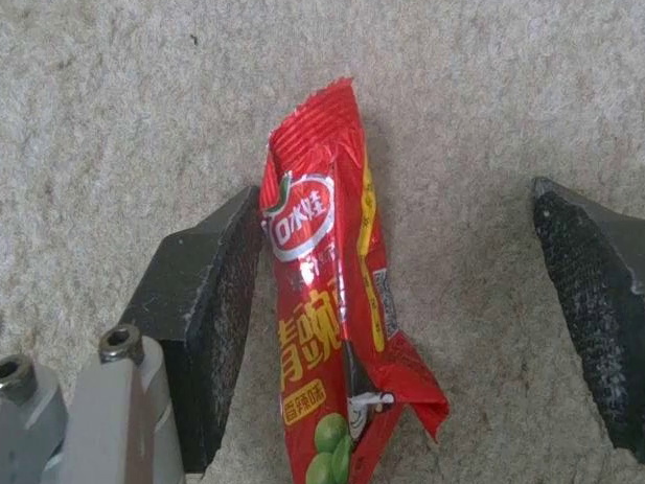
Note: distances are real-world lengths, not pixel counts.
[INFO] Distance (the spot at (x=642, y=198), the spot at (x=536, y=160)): 3.2 centimeters
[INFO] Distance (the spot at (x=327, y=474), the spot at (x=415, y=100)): 7.9 centimeters
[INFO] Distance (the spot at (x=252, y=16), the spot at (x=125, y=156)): 4.7 centimeters
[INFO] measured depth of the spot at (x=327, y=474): 13.2 centimeters
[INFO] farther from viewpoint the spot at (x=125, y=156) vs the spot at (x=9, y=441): the spot at (x=125, y=156)
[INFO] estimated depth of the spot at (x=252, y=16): 14.2 centimeters
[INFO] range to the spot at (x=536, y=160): 14.1 centimeters
